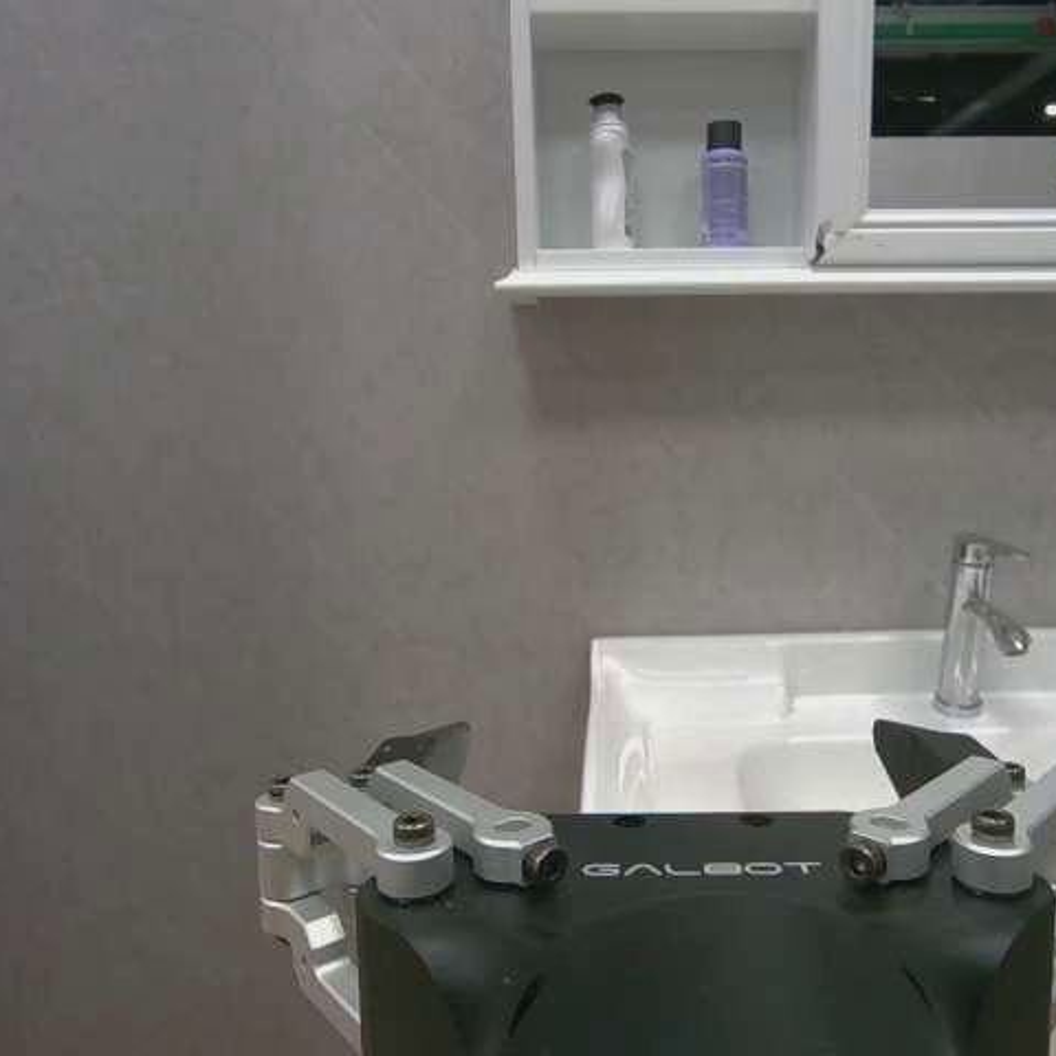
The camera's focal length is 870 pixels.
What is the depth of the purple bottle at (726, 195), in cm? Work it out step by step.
Physical span ≈ 11.6 cm
Edge pixels: (726, 122), (726, 245)
Span in the image = 245 − 122 = 123 px
Depth = focal length × physical span / span in the image = 870 × 11.6 / 123 = 82.0 cm
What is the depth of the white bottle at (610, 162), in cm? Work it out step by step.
Physical span ≈ 14.9 cm
Edge pixels: (609, 93), (613, 247)
Span in the image = √((613 − 609)² + (247 − 93)²) = 154 px
Depth = focal length × physical span / span in the image = 870 × 14.9 / 154 = 84.2 cm
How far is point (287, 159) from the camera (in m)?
0.895
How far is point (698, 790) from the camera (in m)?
0.783
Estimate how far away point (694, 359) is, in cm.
93.3
